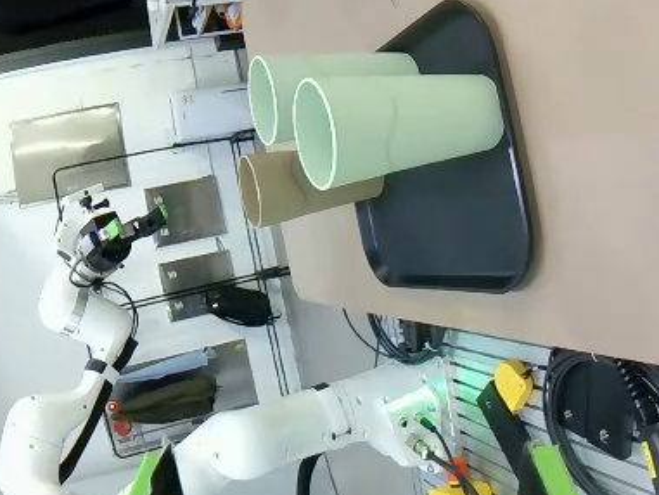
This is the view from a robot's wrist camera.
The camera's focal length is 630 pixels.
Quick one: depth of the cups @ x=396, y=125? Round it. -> 0.46 metres
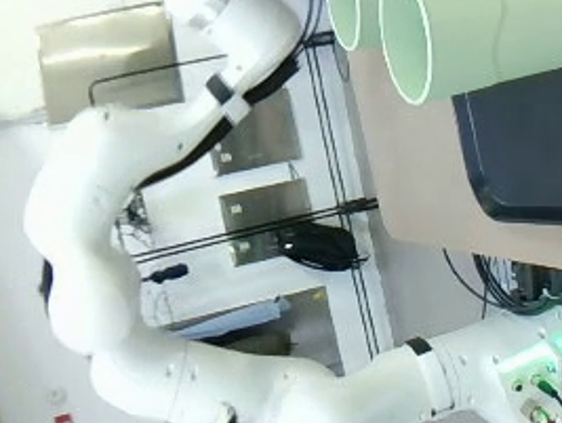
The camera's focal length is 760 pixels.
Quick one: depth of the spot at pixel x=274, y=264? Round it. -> 4.39 metres
